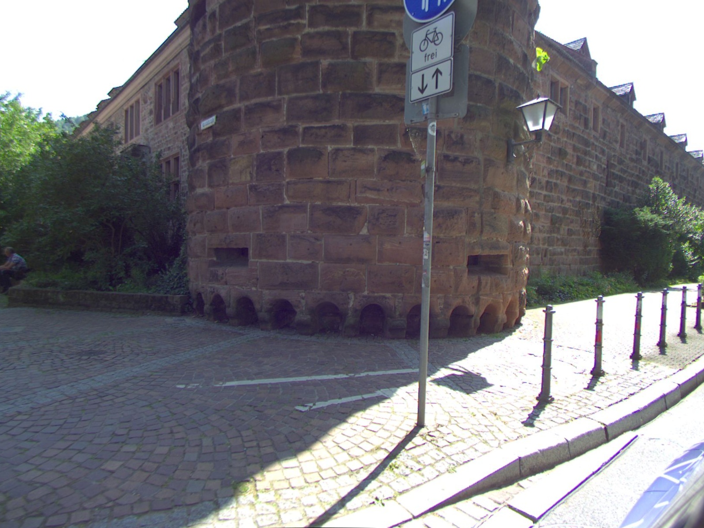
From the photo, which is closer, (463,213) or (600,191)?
(463,213)

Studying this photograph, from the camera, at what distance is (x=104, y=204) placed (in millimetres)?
9033

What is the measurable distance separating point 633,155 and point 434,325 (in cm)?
2274

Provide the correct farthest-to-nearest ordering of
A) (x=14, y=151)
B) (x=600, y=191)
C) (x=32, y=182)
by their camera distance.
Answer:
(x=600, y=191) > (x=14, y=151) > (x=32, y=182)

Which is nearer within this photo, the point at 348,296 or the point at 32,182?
the point at 348,296

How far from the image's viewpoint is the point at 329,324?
23.5 feet

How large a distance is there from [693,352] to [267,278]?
655 centimetres

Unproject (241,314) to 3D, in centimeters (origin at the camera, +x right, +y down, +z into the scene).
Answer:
(-188, 83, 734)

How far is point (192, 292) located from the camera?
8.35m

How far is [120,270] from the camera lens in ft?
30.1

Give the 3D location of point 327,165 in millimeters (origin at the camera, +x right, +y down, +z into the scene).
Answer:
(-382, -1450, 6654)

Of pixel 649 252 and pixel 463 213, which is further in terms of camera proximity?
pixel 649 252

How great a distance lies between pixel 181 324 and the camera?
24.1ft

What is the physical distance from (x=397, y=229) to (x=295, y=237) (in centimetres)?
156

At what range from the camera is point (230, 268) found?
7370 millimetres

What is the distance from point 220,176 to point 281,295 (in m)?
2.33

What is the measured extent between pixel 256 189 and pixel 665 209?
21774mm

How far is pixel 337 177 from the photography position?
665cm

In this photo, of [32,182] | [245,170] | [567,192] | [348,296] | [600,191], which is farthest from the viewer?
[600,191]

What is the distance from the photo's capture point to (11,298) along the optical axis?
28.8 feet

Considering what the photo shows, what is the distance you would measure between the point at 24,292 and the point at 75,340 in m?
3.95

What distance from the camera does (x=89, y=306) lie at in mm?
8507

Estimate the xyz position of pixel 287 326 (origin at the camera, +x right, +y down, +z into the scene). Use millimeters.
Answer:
(-1080, 1002, 7265)
